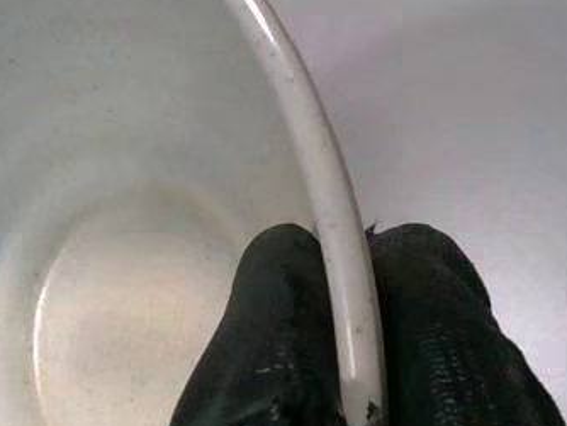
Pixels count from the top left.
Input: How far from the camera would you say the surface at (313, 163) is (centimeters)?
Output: 7.3 cm.
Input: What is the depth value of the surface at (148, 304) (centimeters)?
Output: 13.9 cm.
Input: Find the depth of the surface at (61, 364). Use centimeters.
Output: 15.4 cm.
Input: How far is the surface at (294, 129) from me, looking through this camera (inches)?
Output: 2.9 in.
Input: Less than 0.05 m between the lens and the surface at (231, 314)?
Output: Nope.
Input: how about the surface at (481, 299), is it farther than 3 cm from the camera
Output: Yep.
